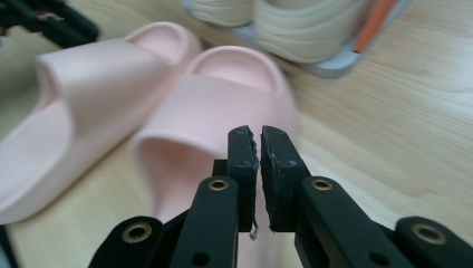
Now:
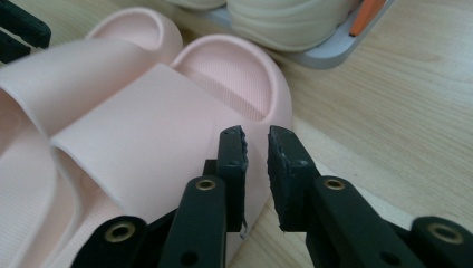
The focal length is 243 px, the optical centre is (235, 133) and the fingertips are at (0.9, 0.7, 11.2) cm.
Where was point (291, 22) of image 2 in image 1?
[308, 40]
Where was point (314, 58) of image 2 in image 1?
[323, 69]
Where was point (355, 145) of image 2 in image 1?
[358, 139]
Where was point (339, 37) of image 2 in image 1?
[345, 52]
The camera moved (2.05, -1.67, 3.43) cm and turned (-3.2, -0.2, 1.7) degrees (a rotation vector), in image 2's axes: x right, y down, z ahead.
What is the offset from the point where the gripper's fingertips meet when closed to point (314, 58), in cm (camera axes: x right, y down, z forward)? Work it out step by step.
Same point in image 1: (323, 69)
Lens distortion: small
With the camera's turn undone = (323, 69) rotated by (3.2, 0.2, -1.7) degrees = (323, 52)
Shift in x = 323 - 314 = 9 px, too small to triangulate
Depth: about 18.1 cm
Right of the camera = (x - centre x) * depth / focal length = (314 - 235) * 18.1 / 243 = 5.9 cm
Down from the camera = (y - centre y) * depth / focal length = (58 - 133) * 18.1 / 243 = -5.6 cm
From the fingertips = (right, down, depth) - fingertips = (5.9, -5.6, 18.1) - (0.9, 0.7, 11.2) = (5.0, -6.3, 6.9) cm
Between the fingers? no
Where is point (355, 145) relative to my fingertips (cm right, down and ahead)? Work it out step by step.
Same point in image 1: (358, 139)
Lens distortion: small
With the camera's turn undone = (358, 139) rotated by (3.2, 0.2, -1.7) degrees = (359, 122)
Shift in y = 122 - 145 = -23 px
Pixels from centre = 122 - 133 = -11 px
Depth = (focal length * move down - pixels from centre * move ahead) / shift = (243 * (-1.67) - (-11) * 3.43) / (-23) = (-405.81 - (-37.73)) / (-23) = -368.08 / (-23) = 16.0 cm
Right of the camera = (x - centre x) * depth / focal length = (355 - 235) * 16.0 / 243 = 7.9 cm
Down from the camera = (y - centre y) * depth / focal length = (145 - 133) * 16.0 / 243 = 0.8 cm
From the fingertips = (right, down, depth) - fingertips = (7.9, 0.8, 16.0) - (0.9, 0.7, 11.2) = (7.0, 0.1, 4.8) cm
Between the fingers? no
